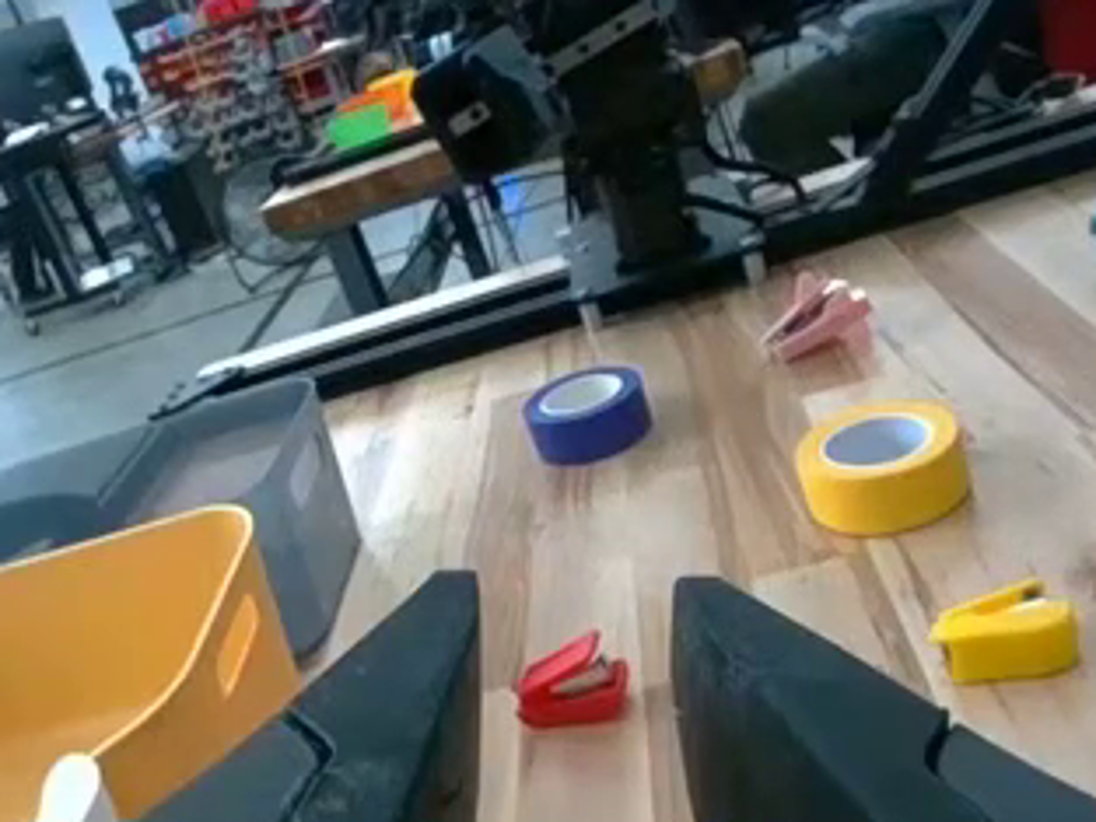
Query: Which sits further from the lens, the pink stapler remover @ <831, 306> or the grey bin @ <278, 463>?
Result: The pink stapler remover
Query: Please tell me the depth of the blue tape roll @ <590, 421> as seen from the camera.
Result: 56.5 cm
Query: For a two-finger grasp, how wide is the blue tape roll @ <590, 421>?
Result: 6.0 cm
